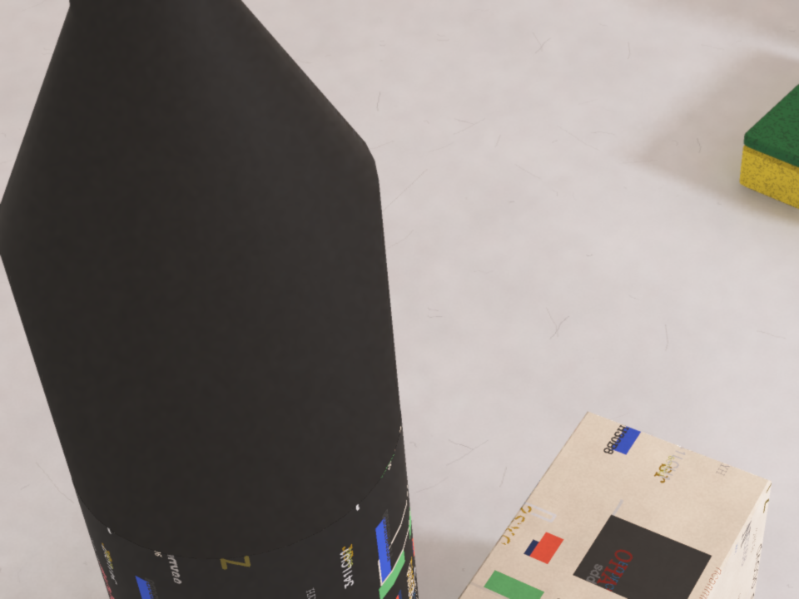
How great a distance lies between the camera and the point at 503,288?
666 millimetres

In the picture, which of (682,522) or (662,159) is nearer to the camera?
(682,522)

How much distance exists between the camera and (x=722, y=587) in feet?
1.526

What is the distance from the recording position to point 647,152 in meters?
0.730

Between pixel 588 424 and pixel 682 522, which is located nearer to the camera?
pixel 682 522

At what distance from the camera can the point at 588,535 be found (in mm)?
467

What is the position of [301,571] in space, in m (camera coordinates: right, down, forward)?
(-0.024, 0.068, 0.381)

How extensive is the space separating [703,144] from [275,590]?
1.374ft

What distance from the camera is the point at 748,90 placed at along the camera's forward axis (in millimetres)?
762

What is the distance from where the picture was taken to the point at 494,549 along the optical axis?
0.466 metres

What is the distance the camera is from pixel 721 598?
1.537ft

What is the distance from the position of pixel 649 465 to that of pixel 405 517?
105mm

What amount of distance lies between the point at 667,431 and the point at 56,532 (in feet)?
0.784

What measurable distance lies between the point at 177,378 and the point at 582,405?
30.9 cm

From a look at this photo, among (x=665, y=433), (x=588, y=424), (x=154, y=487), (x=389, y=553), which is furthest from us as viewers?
(x=665, y=433)

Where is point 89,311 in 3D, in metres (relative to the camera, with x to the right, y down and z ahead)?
(-0.065, 0.003, 0.322)

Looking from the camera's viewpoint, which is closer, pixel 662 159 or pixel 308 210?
pixel 308 210

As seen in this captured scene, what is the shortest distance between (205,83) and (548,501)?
0.714 ft

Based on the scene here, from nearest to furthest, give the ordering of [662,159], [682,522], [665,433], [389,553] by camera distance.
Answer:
[389,553], [682,522], [665,433], [662,159]

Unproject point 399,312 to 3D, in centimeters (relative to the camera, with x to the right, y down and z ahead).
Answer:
(0.0, 0.6, 65.9)

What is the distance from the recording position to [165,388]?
33.1 centimetres

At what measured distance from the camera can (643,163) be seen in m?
0.724

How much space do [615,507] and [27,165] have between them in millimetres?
227
